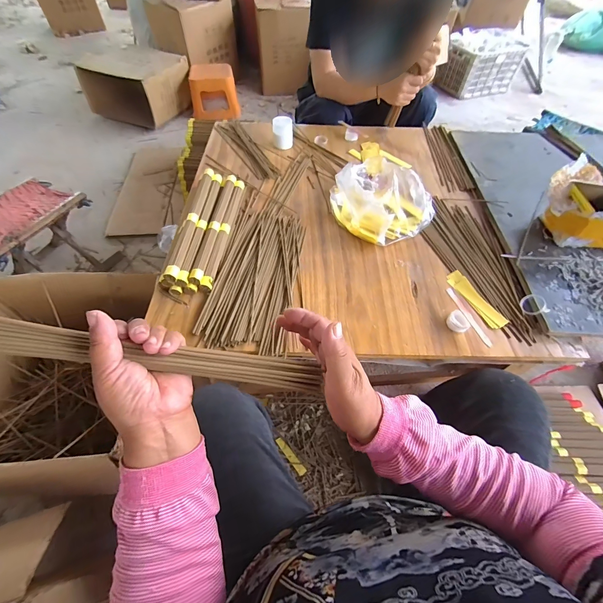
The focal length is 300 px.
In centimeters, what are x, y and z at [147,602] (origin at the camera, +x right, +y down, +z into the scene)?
(-11.7, 22.7, 22.6)

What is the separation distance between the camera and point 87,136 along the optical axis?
164.1 cm

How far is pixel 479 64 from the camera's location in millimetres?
1864

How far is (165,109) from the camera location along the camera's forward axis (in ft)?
5.424

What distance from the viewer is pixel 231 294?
1.793ft

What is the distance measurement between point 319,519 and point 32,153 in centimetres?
212.4

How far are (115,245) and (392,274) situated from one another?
1.117m

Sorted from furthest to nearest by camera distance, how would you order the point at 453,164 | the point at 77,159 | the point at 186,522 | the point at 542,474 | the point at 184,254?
1. the point at 77,159
2. the point at 453,164
3. the point at 184,254
4. the point at 542,474
5. the point at 186,522

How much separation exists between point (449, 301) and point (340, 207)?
1.033ft

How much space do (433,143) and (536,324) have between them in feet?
2.020

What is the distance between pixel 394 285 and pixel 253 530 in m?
0.457

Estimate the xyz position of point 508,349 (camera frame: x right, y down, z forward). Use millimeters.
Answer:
(356, 82, 513)

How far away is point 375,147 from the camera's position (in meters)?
0.844

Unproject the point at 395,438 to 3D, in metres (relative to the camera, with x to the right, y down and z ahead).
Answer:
(0.083, 0.121, 0.264)

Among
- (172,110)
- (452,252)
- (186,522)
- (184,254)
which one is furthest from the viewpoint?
(172,110)

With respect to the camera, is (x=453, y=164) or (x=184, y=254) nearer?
(x=184, y=254)

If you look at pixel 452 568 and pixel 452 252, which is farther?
pixel 452 252

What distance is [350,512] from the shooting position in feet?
1.199

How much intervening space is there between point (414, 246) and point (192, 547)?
0.611 metres

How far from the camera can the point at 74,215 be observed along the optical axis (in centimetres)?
129.3

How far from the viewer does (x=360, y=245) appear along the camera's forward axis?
0.643 metres

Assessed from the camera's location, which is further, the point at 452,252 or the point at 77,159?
the point at 77,159

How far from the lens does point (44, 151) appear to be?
156.0cm
